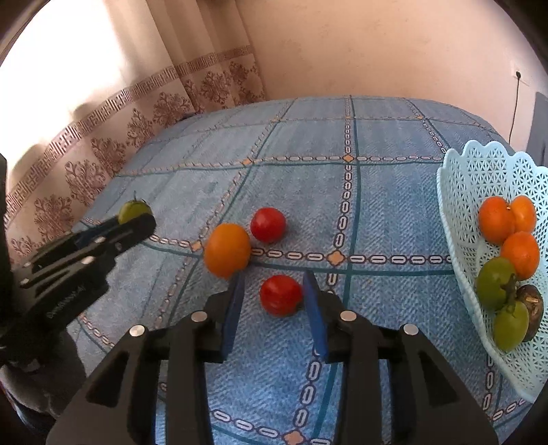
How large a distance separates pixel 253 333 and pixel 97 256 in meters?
0.106

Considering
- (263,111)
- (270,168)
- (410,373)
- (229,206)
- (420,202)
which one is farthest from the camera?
(263,111)

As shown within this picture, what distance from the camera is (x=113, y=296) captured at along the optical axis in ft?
0.548

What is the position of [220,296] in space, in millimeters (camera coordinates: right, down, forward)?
(-24, 33, 92)

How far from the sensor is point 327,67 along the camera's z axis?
78.7 cm

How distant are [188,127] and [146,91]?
264 mm

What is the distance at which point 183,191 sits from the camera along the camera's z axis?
25.3cm

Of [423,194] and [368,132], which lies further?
[368,132]

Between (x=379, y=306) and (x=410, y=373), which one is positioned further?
(x=379, y=306)

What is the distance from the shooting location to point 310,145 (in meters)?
0.252

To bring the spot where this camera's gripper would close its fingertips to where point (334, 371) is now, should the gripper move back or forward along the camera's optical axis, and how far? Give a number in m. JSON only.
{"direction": "back", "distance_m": 0.033}

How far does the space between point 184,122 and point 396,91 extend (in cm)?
95.6

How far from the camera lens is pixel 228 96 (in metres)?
0.699

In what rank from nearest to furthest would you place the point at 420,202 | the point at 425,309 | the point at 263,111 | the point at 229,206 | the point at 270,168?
the point at 425,309 → the point at 420,202 → the point at 229,206 → the point at 270,168 → the point at 263,111

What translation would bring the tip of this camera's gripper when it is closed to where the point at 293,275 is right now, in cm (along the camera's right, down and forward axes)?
(1.5, -0.1, 1.8)

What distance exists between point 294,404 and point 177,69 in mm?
766

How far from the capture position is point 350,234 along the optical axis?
156 mm

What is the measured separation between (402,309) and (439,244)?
6.2 cm

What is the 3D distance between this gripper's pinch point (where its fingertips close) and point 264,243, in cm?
4.9

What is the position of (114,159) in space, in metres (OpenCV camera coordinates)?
(-0.443, -0.185, 0.450)

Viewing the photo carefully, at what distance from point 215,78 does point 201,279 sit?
0.772 m

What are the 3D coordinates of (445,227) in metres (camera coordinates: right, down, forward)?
(0.084, 0.001, 0.076)

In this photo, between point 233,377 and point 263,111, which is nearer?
point 233,377

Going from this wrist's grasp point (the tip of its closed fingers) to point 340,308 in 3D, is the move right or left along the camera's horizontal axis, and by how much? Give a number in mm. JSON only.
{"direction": "right", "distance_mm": 28}

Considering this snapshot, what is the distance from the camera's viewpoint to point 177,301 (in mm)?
154

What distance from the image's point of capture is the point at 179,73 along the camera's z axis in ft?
1.605

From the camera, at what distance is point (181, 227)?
8.31 inches
